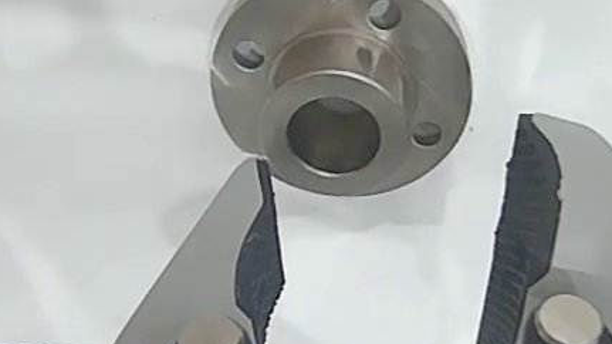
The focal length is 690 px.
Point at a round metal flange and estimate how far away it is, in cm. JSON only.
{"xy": [338, 91], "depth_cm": 13.1}
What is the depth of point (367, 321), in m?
0.202
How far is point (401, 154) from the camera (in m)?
0.142
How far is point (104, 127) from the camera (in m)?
0.162
